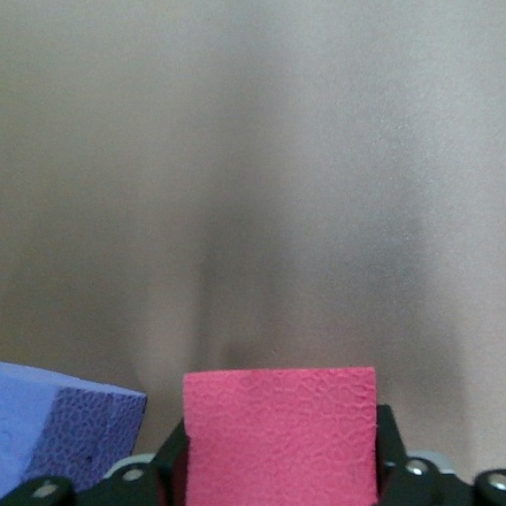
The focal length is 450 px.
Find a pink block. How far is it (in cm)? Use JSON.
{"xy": [282, 462], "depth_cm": 12.8}
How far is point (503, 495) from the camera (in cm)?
10.0
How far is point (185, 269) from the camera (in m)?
0.212
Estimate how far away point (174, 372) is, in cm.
19.6
